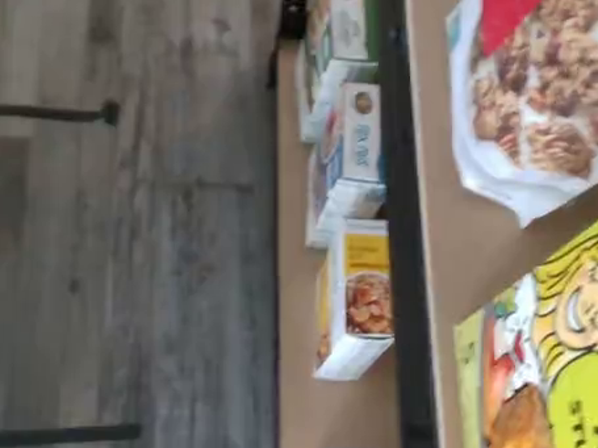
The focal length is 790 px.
> Is the point at (313, 436) less than 90 inches away from where the picture was taken?
Yep
> the depth at the point at (59, 365)?
About 40.7 inches
> Could you check which is nearer to the camera, the point at (413, 296) or the point at (55, 268)?
The point at (413, 296)
